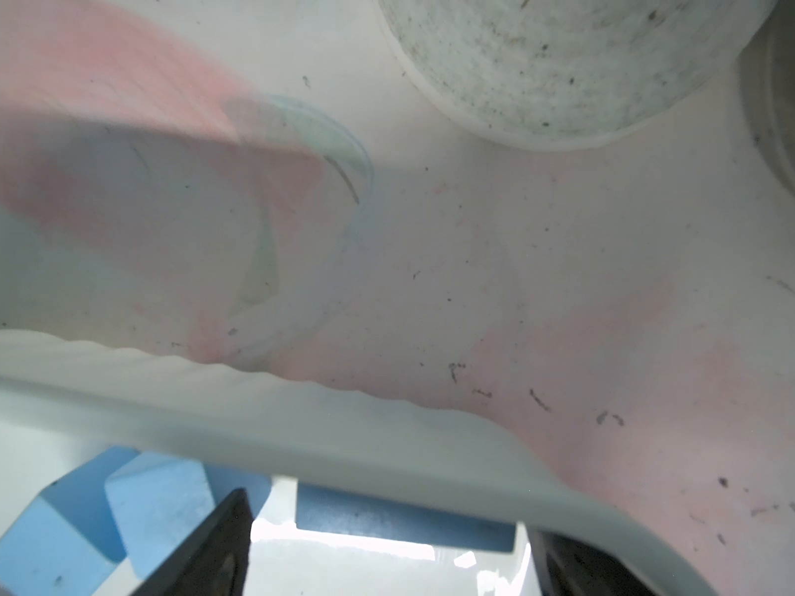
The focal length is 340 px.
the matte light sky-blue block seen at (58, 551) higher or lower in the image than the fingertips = lower
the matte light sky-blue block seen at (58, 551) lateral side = left
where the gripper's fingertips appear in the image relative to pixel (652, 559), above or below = above
